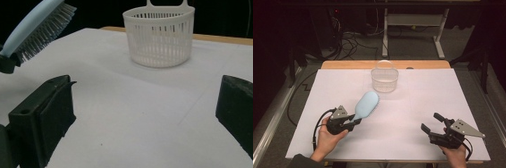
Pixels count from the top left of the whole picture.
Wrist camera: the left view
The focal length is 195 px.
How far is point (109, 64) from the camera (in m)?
0.412
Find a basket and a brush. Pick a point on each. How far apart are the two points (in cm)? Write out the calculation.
Basket: at (159, 36), depth ~ 32.8 cm
Brush: at (36, 18), depth ~ 24.9 cm
Difference across the image ~ 17.1 cm
Depth difference = 32.8 - 24.9 = 7.9 cm
Straight-line distance = sqrt(difference across the image**2 + depth difference**2) = sqrt(17.1**2 + 7.9**2) = 18.8 cm
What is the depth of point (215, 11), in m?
1.648
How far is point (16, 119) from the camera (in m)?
0.064
